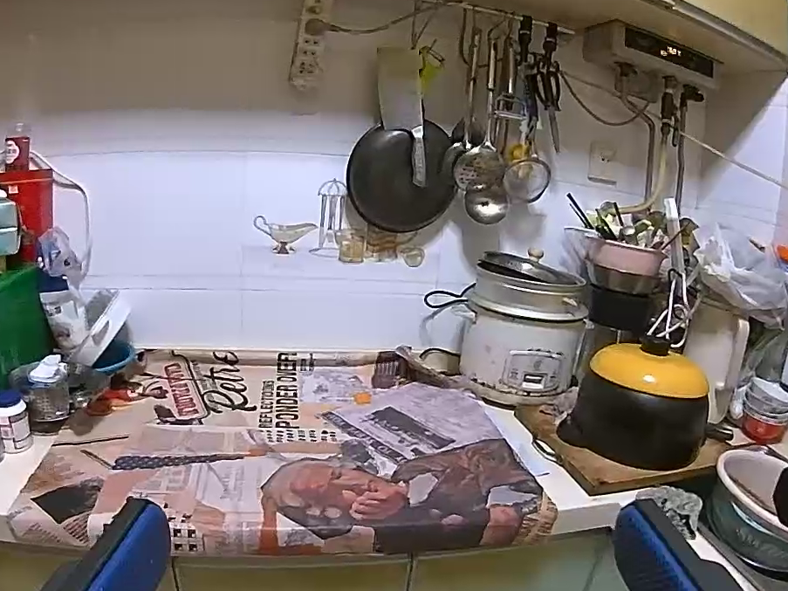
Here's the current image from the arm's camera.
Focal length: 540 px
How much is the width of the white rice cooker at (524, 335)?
0.226 m.

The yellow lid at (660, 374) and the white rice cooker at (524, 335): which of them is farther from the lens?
The white rice cooker.

